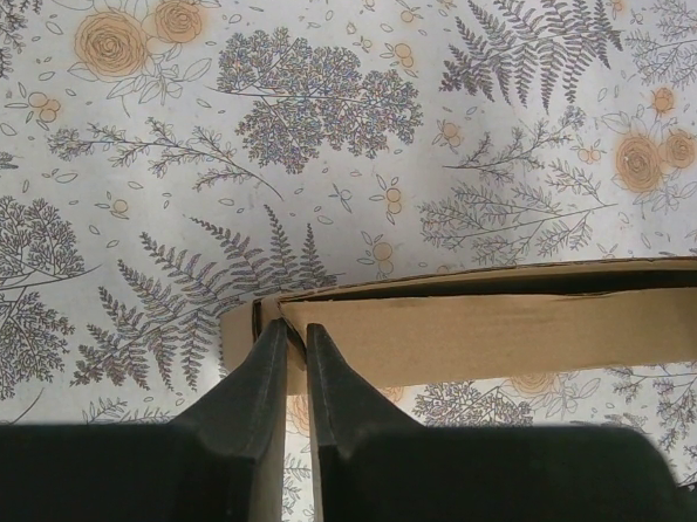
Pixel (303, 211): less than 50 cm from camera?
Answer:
Yes
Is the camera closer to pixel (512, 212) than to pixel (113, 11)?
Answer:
No
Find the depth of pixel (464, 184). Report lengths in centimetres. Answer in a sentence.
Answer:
I'd estimate 34.0 cm.
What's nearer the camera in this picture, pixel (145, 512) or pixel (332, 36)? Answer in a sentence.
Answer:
The nearer one is pixel (145, 512).
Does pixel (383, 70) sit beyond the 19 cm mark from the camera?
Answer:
Yes
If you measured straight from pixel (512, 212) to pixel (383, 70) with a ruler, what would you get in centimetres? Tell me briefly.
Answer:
Just about 12.7 cm.
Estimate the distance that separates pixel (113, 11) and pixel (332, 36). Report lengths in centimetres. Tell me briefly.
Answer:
Close to 13.0 cm.
